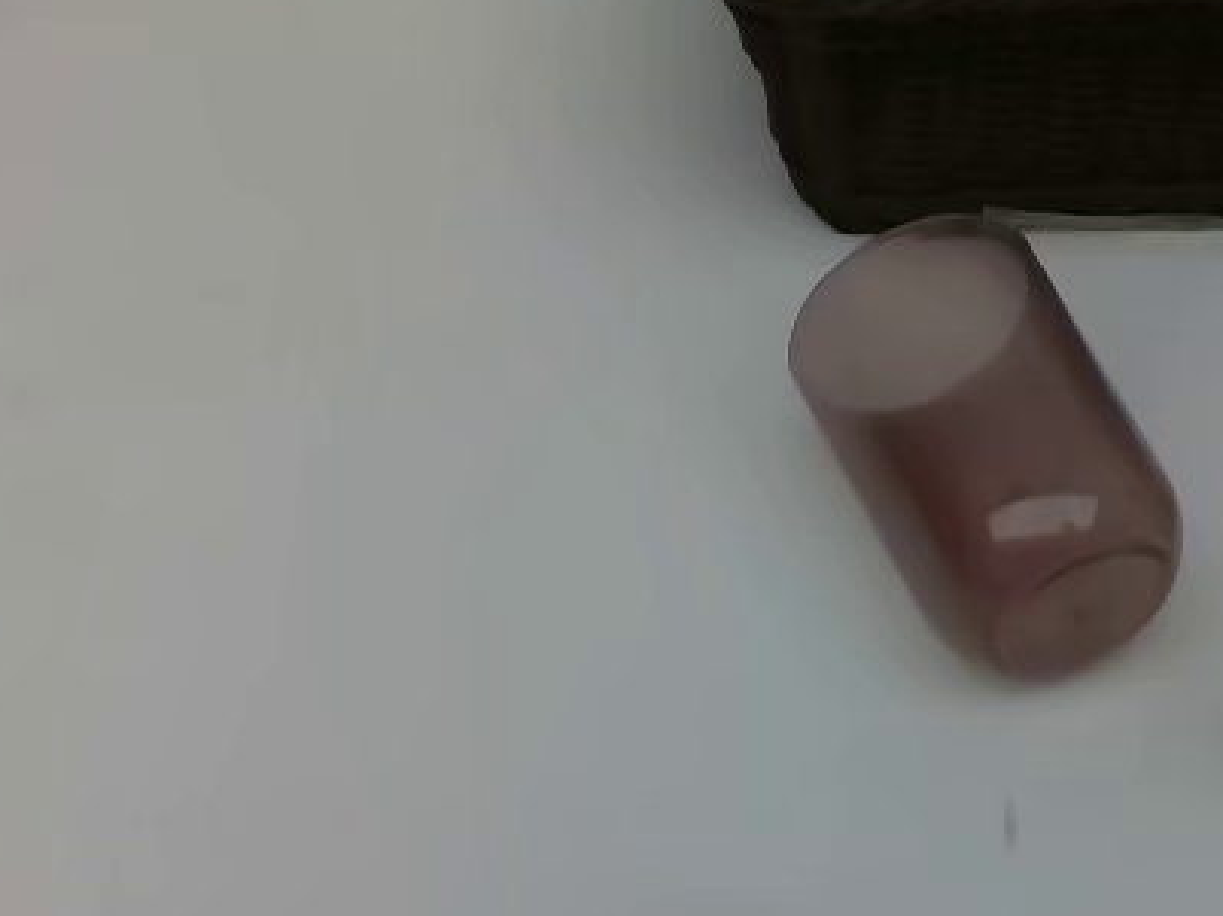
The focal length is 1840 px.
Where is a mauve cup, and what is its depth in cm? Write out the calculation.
Pixel: (1017, 497)
Endpoints: (867, 243), (1107, 649)
Span in the image = √((1107 − 867)² + (649 − 243)²) = 472 px
Physical span ≈ 11.2 cm
Distance = focal length × physical span ÷ span in the image = 1840 × 11.2 ÷ 472 = 43.7 cm
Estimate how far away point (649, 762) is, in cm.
42.8
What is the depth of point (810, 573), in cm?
46.1
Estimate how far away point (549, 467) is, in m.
0.479
